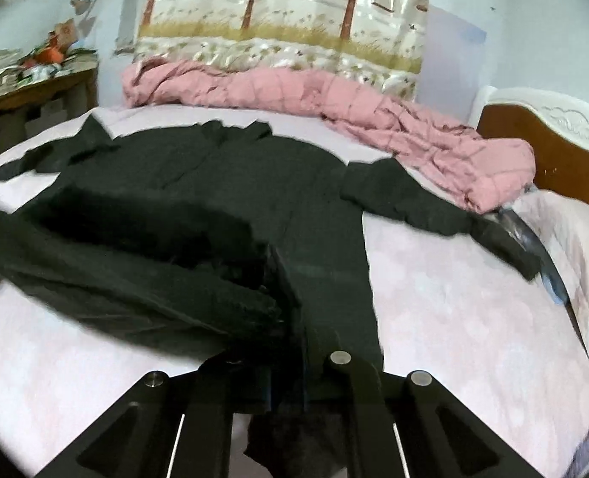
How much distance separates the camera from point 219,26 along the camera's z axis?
0.993m

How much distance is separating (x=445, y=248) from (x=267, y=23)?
1.240 m

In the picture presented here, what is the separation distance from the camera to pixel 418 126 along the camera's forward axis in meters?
0.734

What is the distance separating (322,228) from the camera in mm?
340

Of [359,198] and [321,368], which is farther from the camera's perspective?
[359,198]

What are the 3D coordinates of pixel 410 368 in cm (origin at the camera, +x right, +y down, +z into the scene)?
(10.2, 11.4, 19.4)

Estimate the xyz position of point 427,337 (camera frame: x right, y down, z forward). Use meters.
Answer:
(0.133, 0.099, 0.226)

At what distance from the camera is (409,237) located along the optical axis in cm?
38.3

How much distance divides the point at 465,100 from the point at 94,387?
1.764m

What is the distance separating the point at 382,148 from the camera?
754mm

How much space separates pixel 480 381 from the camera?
7.06 inches

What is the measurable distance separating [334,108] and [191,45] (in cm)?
87.0

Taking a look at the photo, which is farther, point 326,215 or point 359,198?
point 359,198

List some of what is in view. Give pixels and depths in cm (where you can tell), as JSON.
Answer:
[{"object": "wooden headboard", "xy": [566, 165]}, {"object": "pink bed", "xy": [460, 313], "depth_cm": 25.9}, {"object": "crumpled pink quilt", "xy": [374, 122], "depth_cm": 80.6}, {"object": "large black coat", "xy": [226, 190], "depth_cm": 36.6}]

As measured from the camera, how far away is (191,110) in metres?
0.878

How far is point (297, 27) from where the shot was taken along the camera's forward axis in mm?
915

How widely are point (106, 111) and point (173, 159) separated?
824 mm

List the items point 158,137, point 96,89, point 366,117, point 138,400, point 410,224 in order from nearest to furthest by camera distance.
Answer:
point 138,400, point 410,224, point 158,137, point 366,117, point 96,89
